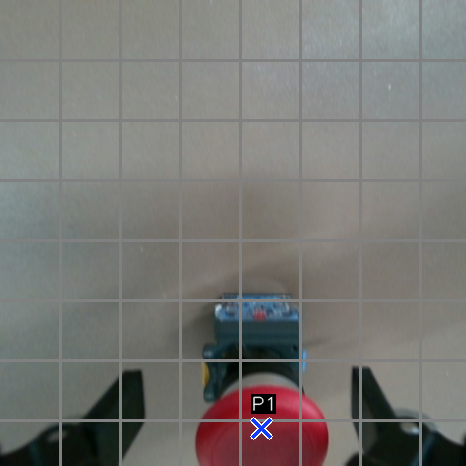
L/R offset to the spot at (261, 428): 0.7 cm right
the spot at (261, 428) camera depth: 10.2 cm
